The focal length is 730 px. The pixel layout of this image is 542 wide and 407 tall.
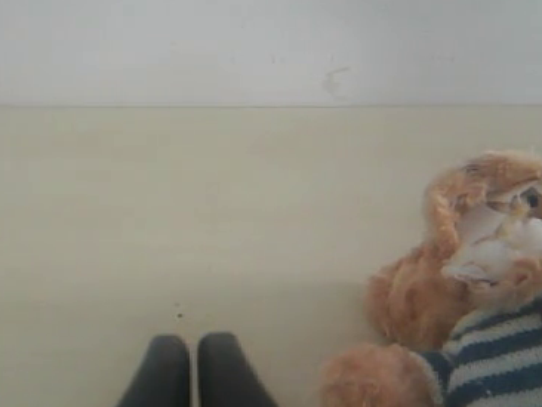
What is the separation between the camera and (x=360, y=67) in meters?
0.682

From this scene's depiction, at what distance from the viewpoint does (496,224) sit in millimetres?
376

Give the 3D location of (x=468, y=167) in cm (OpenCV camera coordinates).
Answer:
(10.0, -1.8, 38.8)

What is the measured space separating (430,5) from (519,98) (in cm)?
13.3

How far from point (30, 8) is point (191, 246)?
0.282 metres

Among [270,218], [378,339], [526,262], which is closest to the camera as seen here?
[526,262]

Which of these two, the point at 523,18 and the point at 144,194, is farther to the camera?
the point at 523,18

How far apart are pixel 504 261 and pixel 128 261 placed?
0.765 feet

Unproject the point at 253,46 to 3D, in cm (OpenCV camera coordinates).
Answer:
(-1.6, -14.2, 65.9)

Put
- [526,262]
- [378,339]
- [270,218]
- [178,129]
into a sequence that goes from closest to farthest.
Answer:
[526,262], [378,339], [270,218], [178,129]

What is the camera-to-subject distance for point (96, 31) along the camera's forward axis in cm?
63.3

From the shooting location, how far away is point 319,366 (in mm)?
399

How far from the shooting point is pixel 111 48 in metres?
0.643

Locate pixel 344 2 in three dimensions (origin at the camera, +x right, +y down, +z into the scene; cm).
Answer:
(6.3, -17.6, 64.6)

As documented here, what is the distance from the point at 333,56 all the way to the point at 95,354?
387mm

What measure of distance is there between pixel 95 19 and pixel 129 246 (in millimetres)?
247

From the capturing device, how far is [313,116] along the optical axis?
26.67 inches

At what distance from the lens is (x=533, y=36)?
0.684 meters

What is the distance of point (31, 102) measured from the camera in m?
0.664

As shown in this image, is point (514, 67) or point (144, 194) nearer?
point (144, 194)

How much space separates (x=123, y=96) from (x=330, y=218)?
255 mm

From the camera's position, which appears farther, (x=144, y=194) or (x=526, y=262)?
(x=144, y=194)

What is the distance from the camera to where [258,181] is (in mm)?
569
